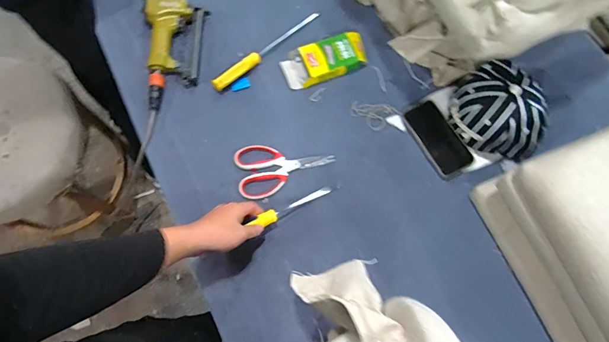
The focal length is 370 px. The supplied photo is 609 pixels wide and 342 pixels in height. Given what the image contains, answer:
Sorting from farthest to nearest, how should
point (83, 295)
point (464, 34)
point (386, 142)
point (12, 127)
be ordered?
point (12, 127)
point (386, 142)
point (464, 34)
point (83, 295)

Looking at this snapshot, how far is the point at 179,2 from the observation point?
0.81 metres

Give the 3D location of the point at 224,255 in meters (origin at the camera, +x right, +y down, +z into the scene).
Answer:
(-0.148, 0.155, 0.684)

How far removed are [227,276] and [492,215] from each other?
49.5cm

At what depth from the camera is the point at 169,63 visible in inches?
30.64

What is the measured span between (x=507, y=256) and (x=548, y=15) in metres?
0.41

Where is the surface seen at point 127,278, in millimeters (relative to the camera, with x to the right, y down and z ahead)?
(-220, 134, 461)

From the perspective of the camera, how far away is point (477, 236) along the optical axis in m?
0.69

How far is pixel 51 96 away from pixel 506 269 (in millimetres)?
1147

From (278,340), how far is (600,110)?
78.4 cm

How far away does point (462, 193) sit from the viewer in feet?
2.34

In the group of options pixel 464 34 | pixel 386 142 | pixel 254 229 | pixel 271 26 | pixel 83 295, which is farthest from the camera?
pixel 271 26

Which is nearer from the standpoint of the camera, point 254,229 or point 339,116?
point 254,229

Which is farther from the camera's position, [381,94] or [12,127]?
[12,127]

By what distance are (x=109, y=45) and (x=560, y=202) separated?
86.9 cm

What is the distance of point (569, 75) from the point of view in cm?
81.2

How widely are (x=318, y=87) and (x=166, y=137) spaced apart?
0.33 meters

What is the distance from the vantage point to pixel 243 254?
2.244ft

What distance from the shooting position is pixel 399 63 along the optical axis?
0.82 meters

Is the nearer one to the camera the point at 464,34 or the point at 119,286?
the point at 119,286

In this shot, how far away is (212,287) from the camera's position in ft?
2.17

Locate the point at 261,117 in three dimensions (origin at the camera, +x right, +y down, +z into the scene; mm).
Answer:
(-88, -110, 764)

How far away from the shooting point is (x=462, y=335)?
66.0cm
